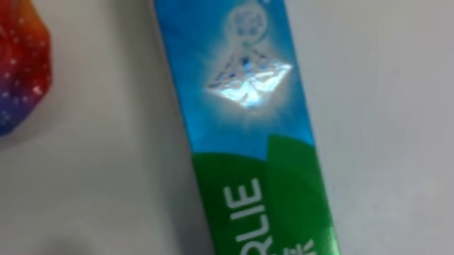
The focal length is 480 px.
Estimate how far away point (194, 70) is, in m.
0.19
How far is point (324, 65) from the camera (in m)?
0.24
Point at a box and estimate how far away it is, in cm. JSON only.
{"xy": [230, 49], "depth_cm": 19.5}
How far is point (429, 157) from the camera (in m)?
0.25
